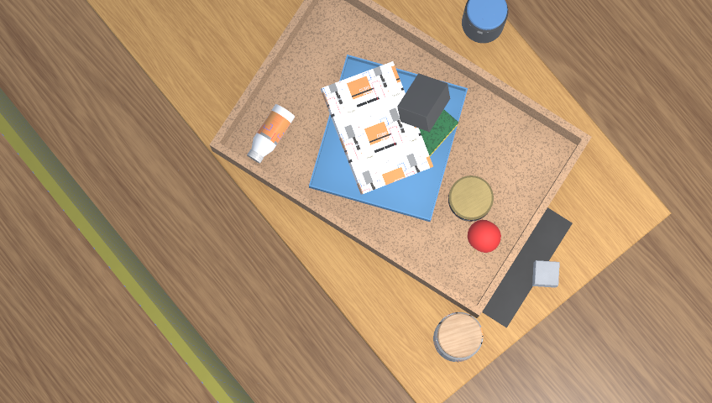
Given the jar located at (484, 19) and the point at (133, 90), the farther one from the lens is the point at (133, 90).
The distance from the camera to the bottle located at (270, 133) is 3.6 m.
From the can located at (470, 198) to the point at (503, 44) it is 0.3 m.
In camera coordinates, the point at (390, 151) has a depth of 3.5 m.
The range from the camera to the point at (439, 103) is 3.5 m.
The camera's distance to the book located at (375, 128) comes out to 3.5 m.
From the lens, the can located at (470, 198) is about 3.6 m away.
